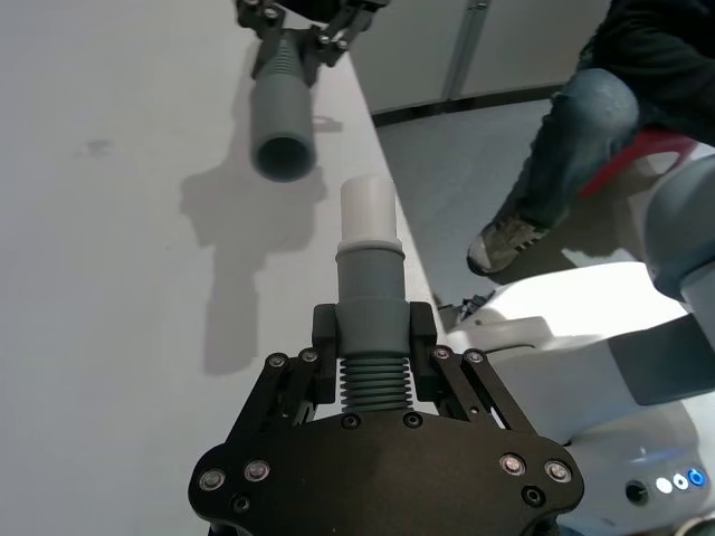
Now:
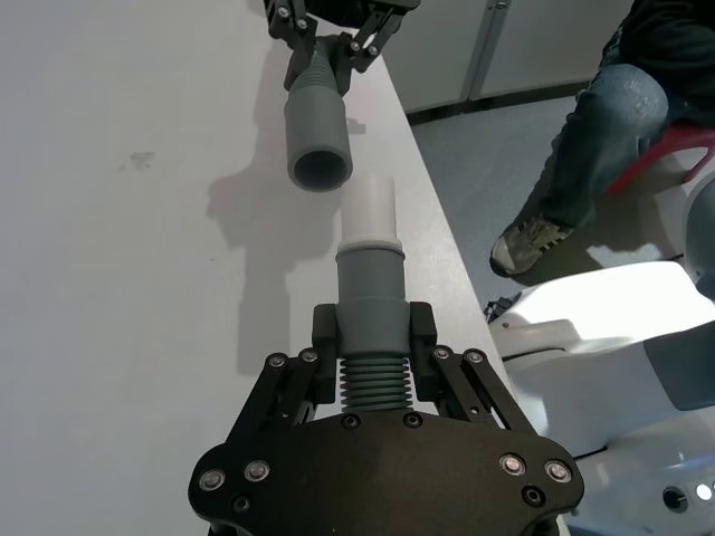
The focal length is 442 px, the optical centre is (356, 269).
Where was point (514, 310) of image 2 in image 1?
[487, 308]
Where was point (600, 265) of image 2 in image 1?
[574, 264]
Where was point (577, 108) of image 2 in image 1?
[552, 111]
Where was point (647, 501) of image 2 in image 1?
[610, 495]
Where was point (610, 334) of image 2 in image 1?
[579, 332]
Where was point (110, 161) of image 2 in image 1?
[66, 147]
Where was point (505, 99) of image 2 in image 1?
[486, 100]
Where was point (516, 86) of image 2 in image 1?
[496, 87]
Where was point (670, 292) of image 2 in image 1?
[638, 291]
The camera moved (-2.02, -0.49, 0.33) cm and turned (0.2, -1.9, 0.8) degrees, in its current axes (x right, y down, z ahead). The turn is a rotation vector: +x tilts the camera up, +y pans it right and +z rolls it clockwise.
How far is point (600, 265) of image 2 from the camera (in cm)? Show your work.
Same point in image 1: (574, 264)
Lens distortion: small
Corrected for the turn = (574, 264) rotated by (-0.2, 1.9, -0.8) degrees = (592, 262)
Parallax in x = 592 - 600 = -8 px, too small to triangulate
Depth ≈ 120.9 cm
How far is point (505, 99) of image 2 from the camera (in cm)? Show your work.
Same point in image 1: (486, 100)
Lens distortion: small
Corrected for the turn = (486, 100) rotated by (-0.2, 1.9, -0.8) degrees = (500, 98)
Parallax in x = 500 - 505 = -5 px, too small to triangulate
Depth ≈ 141.3 cm
